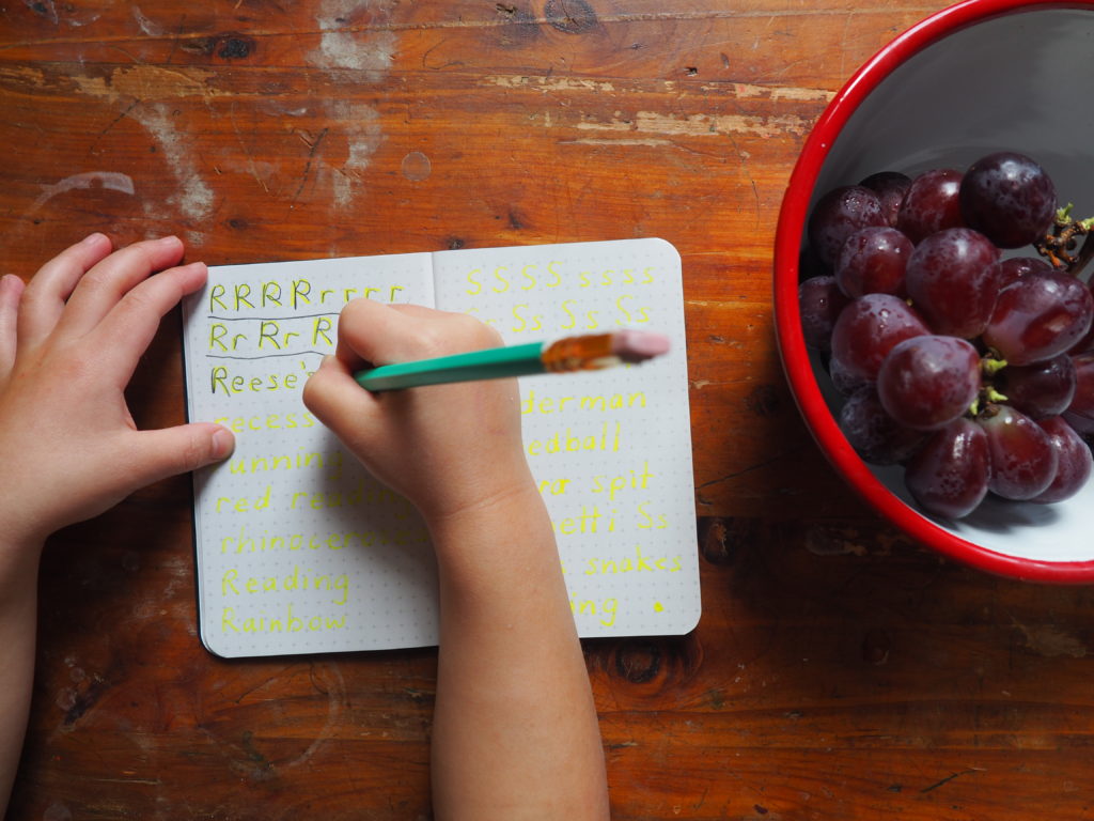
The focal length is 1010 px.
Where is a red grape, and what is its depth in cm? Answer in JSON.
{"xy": [954, 281], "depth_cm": 27.0}
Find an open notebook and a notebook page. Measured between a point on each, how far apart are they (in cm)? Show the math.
Open notebook: at (368, 537), depth ≈ 37.5 cm
Notebook page: at (295, 470), depth ≈ 37.5 cm
Offset across the image ≈ 3.6 cm
Depth offset = 37.5 - 37.5 = 0.0 cm
Straight-line distance = √(offset across the image² + depth offset²) = √(3.6² + 0.0²) = 3.6 cm
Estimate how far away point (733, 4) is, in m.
0.369
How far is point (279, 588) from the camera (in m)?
0.375
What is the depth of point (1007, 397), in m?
0.286
